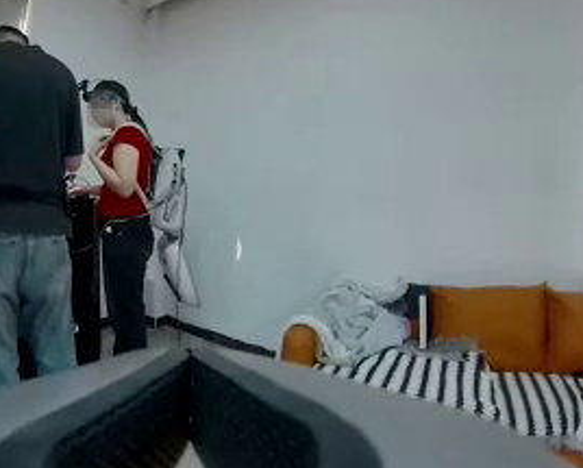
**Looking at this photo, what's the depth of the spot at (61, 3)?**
approx. 1.53 metres

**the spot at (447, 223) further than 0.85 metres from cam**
yes

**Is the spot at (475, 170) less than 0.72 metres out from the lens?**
no

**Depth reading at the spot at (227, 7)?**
approx. 1.96 metres

